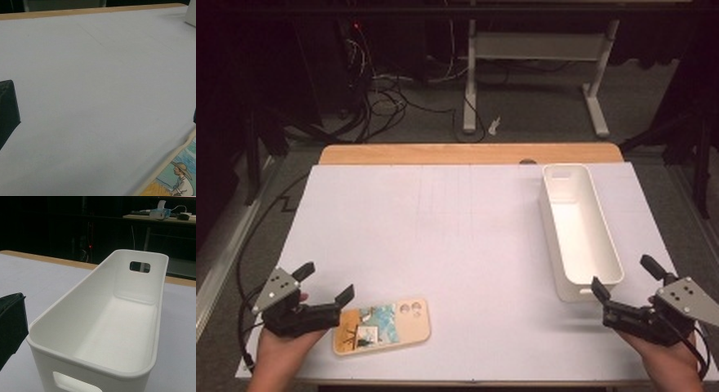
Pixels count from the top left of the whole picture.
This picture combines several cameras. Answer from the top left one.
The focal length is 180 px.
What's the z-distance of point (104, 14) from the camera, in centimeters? That's 44.9 cm.
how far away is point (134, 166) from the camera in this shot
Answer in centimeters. Looks like 15.4 cm.
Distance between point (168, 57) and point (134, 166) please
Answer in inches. Just about 8.8 in.
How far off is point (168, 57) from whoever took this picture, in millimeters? Roughly 311 mm from the viewpoint.
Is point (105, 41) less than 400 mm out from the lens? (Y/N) Y
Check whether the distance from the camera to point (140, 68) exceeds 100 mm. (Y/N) Y
